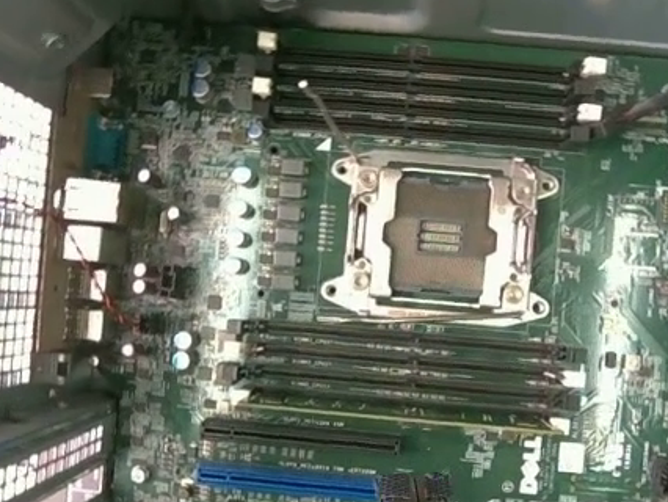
What's the distance to the spot at <508, 396> from the camera position?
Answer:
0.270 m.
How far does the camera sit from the motherboard located at <629, 267>?
Answer:
0.272 m.
In this picture, how far from the camera is the empty processor socket located at <435, 237>?
Answer:
0.279 m.
